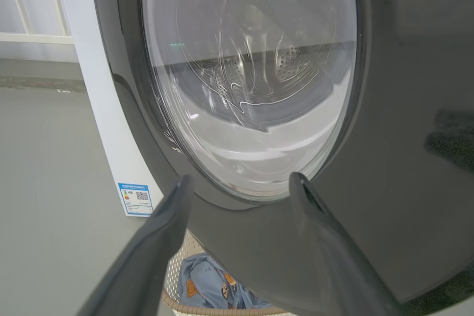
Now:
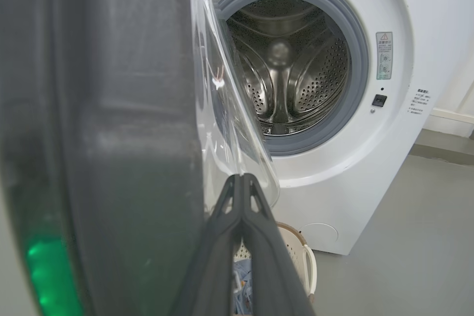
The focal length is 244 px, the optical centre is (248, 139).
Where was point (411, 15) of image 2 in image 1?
out of view
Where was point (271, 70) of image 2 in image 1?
[247, 37]
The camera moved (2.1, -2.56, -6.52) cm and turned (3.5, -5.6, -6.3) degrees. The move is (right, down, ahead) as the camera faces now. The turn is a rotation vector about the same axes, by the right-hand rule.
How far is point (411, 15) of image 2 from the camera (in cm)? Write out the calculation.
Same point in image 1: out of view, so can't triangulate
Estimated depth ≈ 35.9 cm
